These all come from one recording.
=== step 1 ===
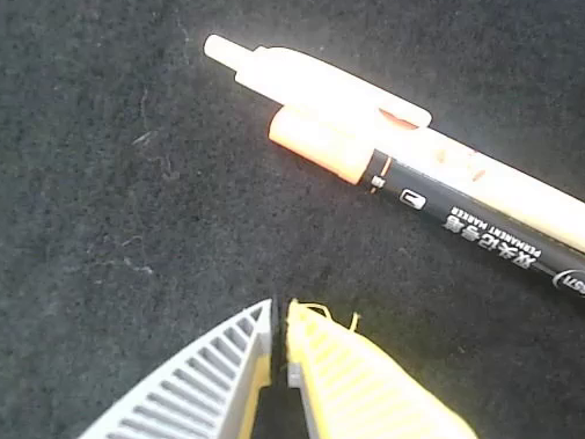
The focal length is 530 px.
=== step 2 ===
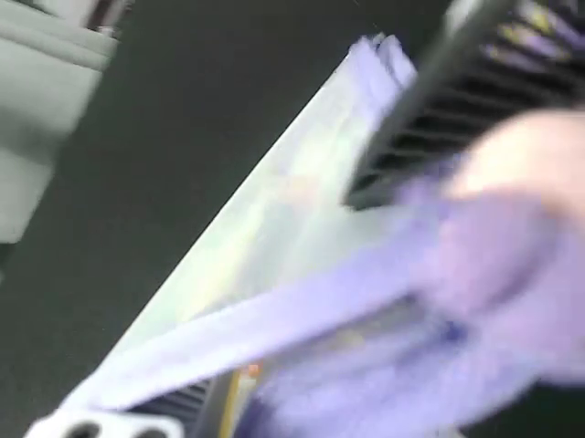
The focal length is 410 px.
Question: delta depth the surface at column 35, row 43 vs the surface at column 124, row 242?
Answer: It's 14.2 centimetres deeper.

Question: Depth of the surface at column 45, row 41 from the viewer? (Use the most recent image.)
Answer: Somewhere near 56.1 centimetres.

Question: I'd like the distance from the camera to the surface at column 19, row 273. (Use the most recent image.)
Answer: Looks like 48.8 centimetres.

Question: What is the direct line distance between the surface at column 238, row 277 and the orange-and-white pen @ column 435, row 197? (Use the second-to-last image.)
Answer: That's roughly 5.7 centimetres.

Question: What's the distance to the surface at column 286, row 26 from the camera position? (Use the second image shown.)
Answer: The depth is 38.4 centimetres.

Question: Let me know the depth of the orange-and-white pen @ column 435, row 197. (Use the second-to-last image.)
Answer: I'd say 13.8 centimetres.

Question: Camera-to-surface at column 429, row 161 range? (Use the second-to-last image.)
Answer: I'd say 13.7 centimetres.

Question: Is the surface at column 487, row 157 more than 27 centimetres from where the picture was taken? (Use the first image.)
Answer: nope

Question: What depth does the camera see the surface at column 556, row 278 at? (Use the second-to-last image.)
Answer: The surface at column 556, row 278 sits about 13.7 centimetres away.

